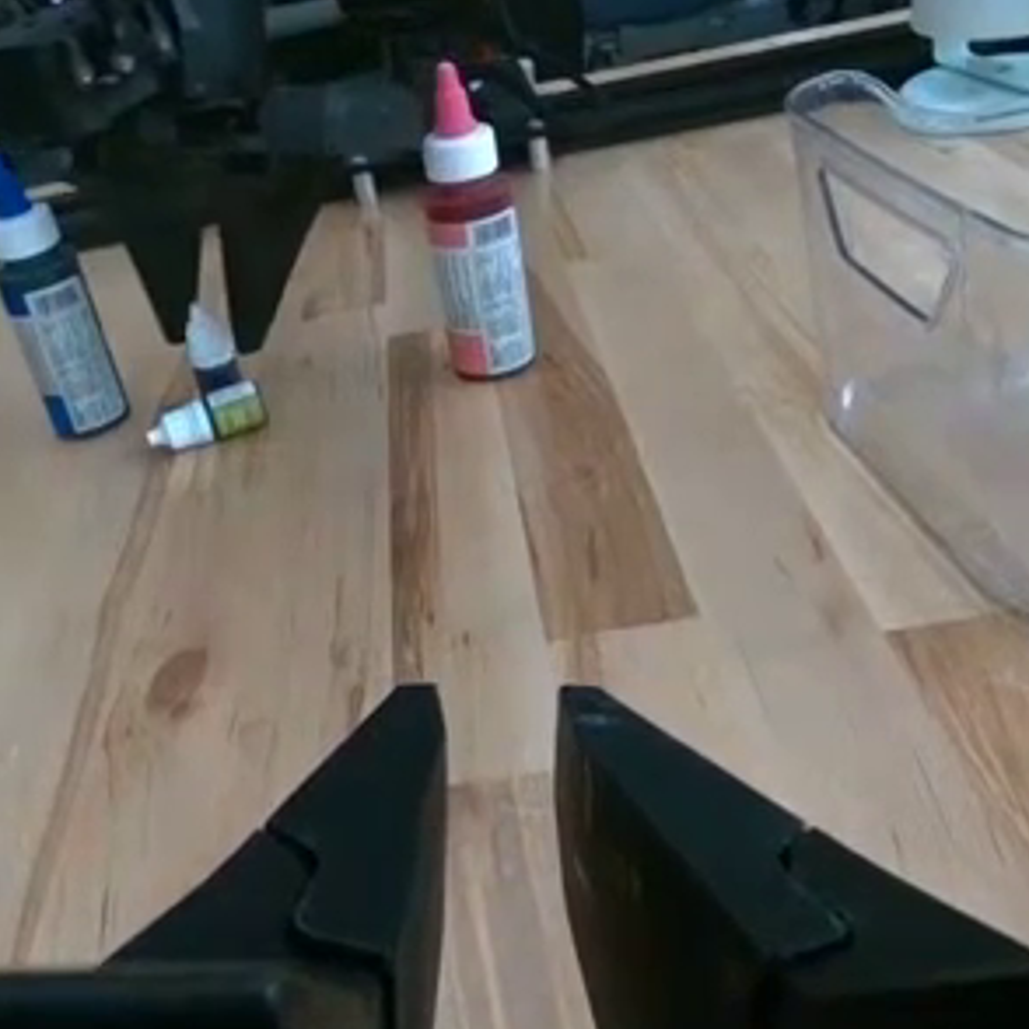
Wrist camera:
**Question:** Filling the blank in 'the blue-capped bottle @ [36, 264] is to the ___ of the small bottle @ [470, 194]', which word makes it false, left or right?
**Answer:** Right

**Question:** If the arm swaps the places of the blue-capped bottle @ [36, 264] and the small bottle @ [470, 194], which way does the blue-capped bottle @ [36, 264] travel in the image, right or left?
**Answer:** Right

